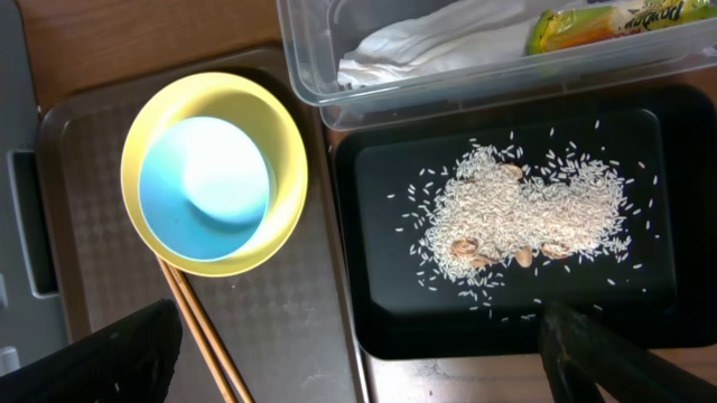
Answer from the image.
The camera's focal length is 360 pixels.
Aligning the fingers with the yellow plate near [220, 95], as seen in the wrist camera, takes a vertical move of 1.9 centimeters up.
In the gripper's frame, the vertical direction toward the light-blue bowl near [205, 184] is down.
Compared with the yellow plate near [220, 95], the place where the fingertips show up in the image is lower.
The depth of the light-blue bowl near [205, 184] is 35.0 centimeters.
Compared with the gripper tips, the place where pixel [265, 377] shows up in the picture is lower.
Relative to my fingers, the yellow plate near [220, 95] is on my left.
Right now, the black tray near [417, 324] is 25.0 centimeters from the gripper tips.
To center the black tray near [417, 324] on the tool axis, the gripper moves 5.5 centimeters right and 16.6 centimeters down.
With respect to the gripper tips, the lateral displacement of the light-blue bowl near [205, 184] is 14.6 centimeters left.
